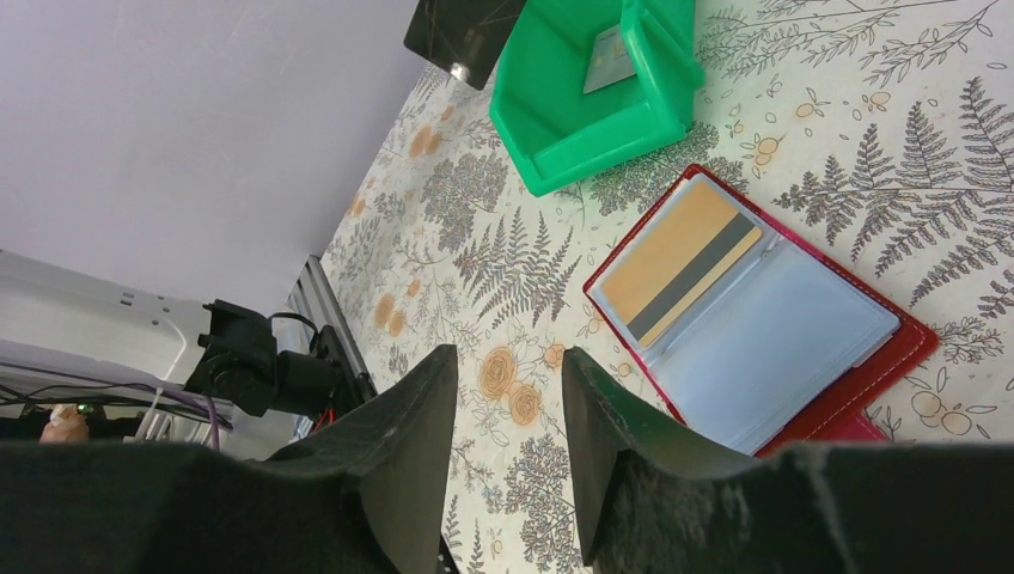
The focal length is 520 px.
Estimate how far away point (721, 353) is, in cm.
25.0
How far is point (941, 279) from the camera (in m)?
0.203
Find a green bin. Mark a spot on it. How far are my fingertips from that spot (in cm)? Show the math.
Where the fingertips would meet: at (509, 356), depth ≈ 14.9 cm
Green bin: at (597, 132), depth ≈ 32.2 cm
Ahead = object depth - fingertip depth = 32.2 - 14.9 = 17.3 cm
Right of the fingertips ≈ 5.4 cm
Down from the fingertips ≈ -11.8 cm
Straight-line distance = √(ahead² + right² + down²) = √(17.3² + 5.4² + (-11.8)²) = 21.6 cm
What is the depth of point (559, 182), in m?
0.356
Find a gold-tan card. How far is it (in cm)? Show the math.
Pixel: (702, 236)
Opposite edges: (617, 314), (731, 204)
Span in the image = √((731 - 617)² + (314 - 204)²) = 158 px
True span ≈ 8.6 cm
Distance = focal length × true span / span in the image = 520 × 8.6 / 158 = 28.3 cm
